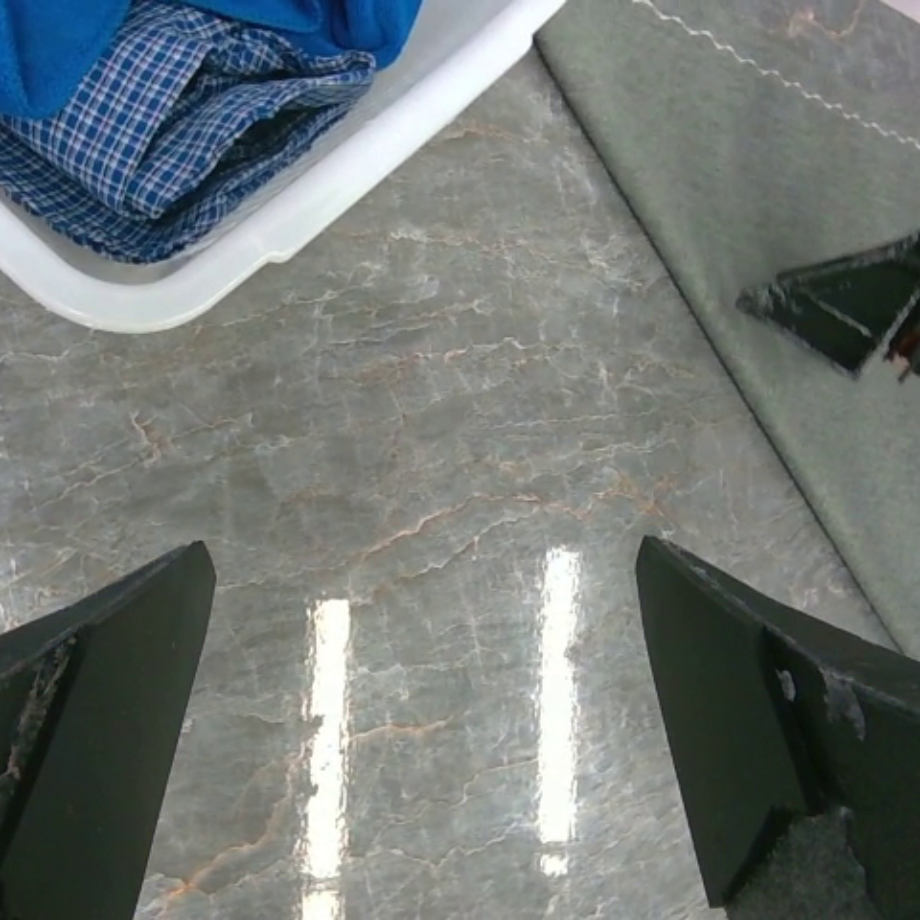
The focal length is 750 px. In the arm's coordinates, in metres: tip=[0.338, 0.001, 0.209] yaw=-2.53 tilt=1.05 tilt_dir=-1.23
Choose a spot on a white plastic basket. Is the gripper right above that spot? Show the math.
White plastic basket: pixel (464, 43)
Spot straight below the gripper: (233, 552)
Error right in the image ≈ 0.059 m
Error up in the image ≈ 0.187 m
Image right, in the arm's axes = (cos(yaw), sin(yaw)) = (cos(-2.53), sin(-2.53)) = (-0.819, -0.574)
Image up, in the arm's axes = (-sin(yaw), cos(yaw)) = (0.574, -0.819)
Move = error right * image right + error up * image up = 0.059 * (-0.819, -0.574) + 0.187 * (0.574, -0.819) = (0.059, -0.187) m
Target = tip + move = (0.338, 0.001) + (0.059, -0.187) = (0.397, -0.186) m
Length of the move = sqrt(0.059^2 + (-0.187)^2) = 0.196 m
Lined up (within 0.02 m)? 0.196 >= 0.02, so no
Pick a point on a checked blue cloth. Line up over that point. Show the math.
Checked blue cloth: pixel (200, 104)
Spot straight below the gripper: (233, 552)
Error right in the image ≈ -0.029 m
Error up in the image ≈ 0.164 m
Image right, in the arm's axes = (cos(yaw), sin(yaw)) = (cos(-2.53), sin(-2.53)) = (-0.819, -0.574)
Image up, in the arm's axes = (-sin(yaw), cos(yaw)) = (0.574, -0.819)
Move = error right * image right + error up * image up = -0.029 * (-0.819, -0.574) + 0.164 * (0.574, -0.819) = (0.118, -0.118) m
Target = tip + move = (0.338, 0.001) + (0.118, -0.118) = (0.456, -0.117) m
Length of the move = sqrt(0.118^2 + (-0.118)^2) = 0.167 m
Lined up to begin with (within 0.02 m)? 0.167 >= 0.02, so no
